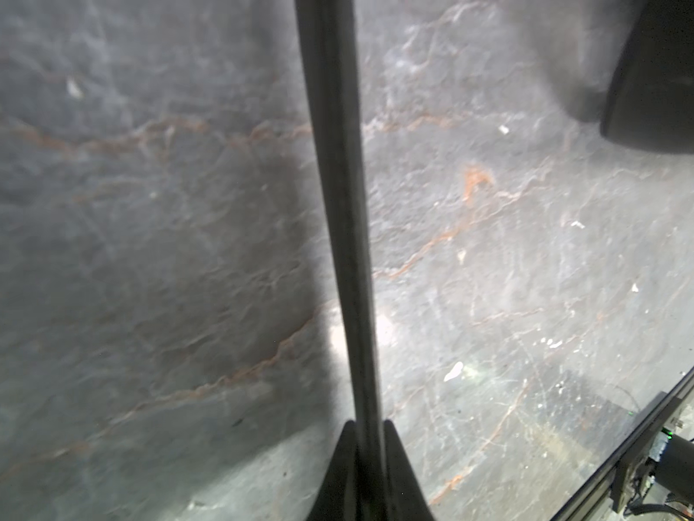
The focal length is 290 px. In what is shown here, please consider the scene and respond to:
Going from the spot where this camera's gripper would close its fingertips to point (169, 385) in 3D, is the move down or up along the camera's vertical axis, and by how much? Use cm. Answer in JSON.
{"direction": "up", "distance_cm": 2.0}

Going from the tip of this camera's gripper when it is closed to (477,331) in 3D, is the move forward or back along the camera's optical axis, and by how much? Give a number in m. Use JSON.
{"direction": "forward", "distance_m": 0.045}

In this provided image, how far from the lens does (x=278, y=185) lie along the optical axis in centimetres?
8.3

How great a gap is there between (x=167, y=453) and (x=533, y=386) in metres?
0.196

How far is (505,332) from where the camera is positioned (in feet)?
0.497

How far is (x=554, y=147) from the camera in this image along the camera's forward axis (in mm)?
141

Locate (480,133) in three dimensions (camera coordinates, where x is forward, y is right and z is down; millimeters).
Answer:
(115, 55, -48)

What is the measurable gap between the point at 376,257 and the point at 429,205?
2.9 centimetres

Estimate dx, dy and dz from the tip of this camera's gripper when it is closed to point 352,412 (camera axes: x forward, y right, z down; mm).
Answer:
(17, -5, 3)

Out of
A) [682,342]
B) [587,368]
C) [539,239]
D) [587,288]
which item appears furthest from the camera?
[682,342]

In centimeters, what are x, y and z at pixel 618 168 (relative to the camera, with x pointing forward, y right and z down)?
(17.8, 17.8, -5.6)

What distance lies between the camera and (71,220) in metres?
0.066

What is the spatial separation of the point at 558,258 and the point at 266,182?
0.169 m

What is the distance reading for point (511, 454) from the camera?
0.599ft

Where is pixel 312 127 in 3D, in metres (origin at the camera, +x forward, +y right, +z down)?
(0.080, -0.009, -0.033)

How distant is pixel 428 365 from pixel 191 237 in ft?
0.339

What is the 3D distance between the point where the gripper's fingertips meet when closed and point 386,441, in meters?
0.018

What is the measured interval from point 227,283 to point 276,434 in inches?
2.04

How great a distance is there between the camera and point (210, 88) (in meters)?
0.072

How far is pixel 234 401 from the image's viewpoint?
0.293 feet

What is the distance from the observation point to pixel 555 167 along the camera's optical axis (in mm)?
144

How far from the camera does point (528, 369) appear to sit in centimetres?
17.1

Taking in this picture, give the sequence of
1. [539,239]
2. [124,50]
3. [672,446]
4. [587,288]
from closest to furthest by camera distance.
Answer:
[124,50]
[539,239]
[587,288]
[672,446]

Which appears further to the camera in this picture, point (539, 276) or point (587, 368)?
point (587, 368)

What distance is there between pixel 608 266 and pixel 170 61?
0.884 ft

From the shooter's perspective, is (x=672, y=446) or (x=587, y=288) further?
(x=672, y=446)
